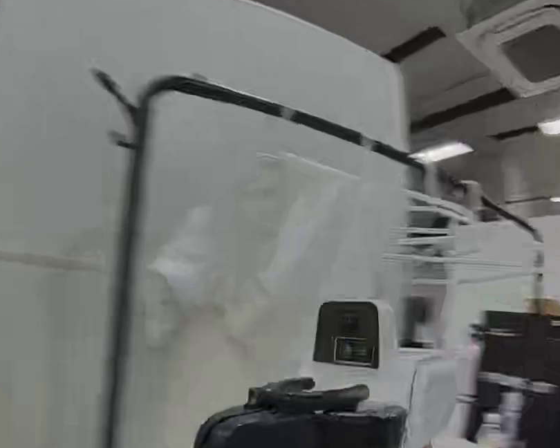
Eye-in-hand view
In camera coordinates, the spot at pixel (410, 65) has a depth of five hundred thirty-nine centimetres.
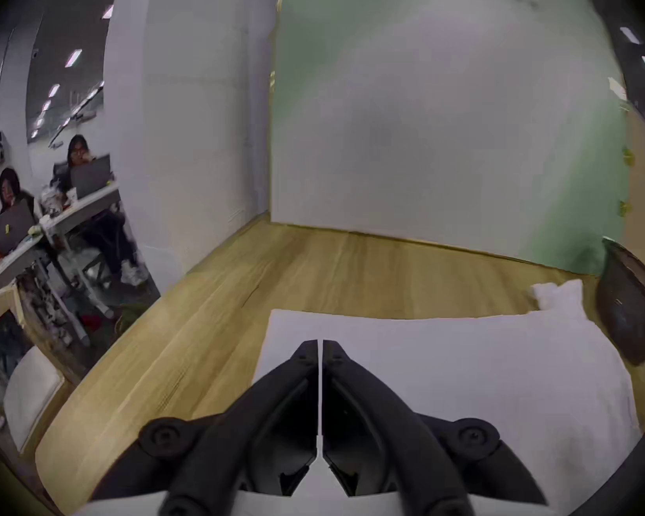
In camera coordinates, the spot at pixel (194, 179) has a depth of thirty-five centimetres.
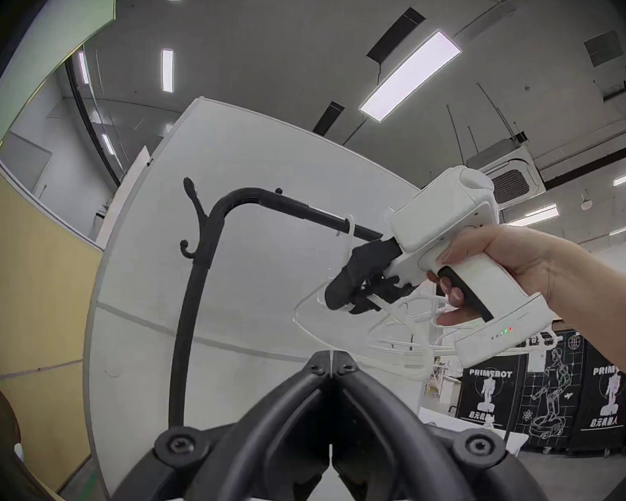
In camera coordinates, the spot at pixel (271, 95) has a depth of three hundred eighty-five centimetres.
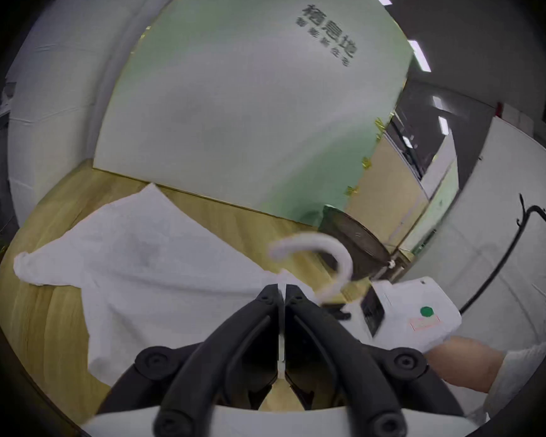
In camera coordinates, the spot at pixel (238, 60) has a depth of forty-one centimetres.
